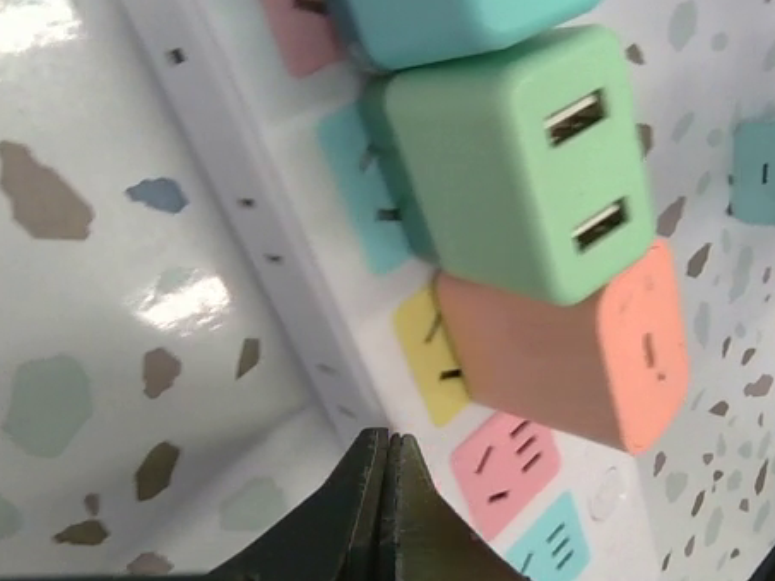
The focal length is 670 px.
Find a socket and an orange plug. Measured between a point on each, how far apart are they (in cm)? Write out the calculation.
Socket: at (218, 98), depth ≈ 11.7 cm
Orange plug: at (568, 354), depth ≈ 12.7 cm
Offset in the image plane ≈ 7.8 cm
Depth offset = 12.7 - 11.7 = 1.0 cm
Straight-line distance = sqrt(offset in the image plane^2 + depth offset^2) = sqrt(7.8^2 + 1.0^2) = 7.9 cm
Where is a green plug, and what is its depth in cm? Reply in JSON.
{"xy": [526, 158], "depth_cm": 9.6}
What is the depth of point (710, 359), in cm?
30.2
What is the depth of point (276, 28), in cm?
11.5
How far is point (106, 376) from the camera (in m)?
0.138
